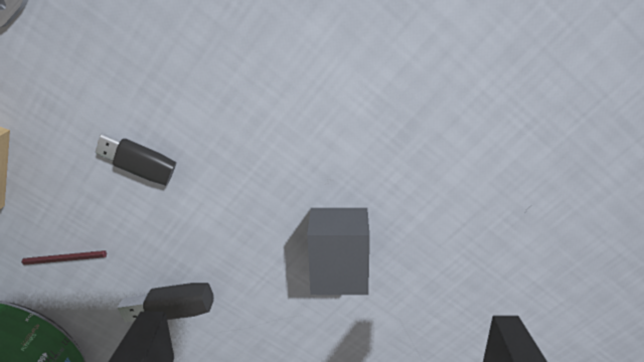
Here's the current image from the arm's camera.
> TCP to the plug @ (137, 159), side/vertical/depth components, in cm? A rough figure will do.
left: 7 cm, then up: 3 cm, then forward: 5 cm
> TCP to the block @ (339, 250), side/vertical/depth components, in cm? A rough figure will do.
right: 0 cm, then up: 0 cm, then forward: 4 cm
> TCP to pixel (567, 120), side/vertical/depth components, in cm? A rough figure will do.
right: 8 cm, then up: 4 cm, then forward: 6 cm
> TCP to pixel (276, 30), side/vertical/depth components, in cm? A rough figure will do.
left: 2 cm, then up: 7 cm, then forward: 6 cm
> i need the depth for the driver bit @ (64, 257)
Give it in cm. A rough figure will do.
roughly 19 cm
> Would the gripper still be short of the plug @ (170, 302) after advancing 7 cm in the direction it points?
no
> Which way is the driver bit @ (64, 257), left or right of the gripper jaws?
left
